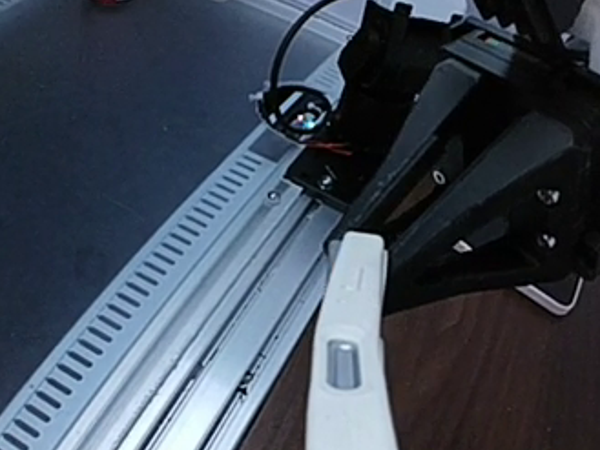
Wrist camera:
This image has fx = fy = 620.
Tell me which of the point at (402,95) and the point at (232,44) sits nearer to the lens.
Depth-wise, of the point at (402,95) and the point at (232,44), the nearer is the point at (402,95).
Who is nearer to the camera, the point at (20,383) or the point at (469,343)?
Of the point at (20,383) and the point at (469,343), the camera is closer to the point at (20,383).
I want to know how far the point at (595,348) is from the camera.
The point at (595,348) lies at roughly 467 millimetres from the camera.
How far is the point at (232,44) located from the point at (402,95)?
In the real scene, the point at (232,44) and the point at (402,95) are separated by 225 millimetres, point to point.
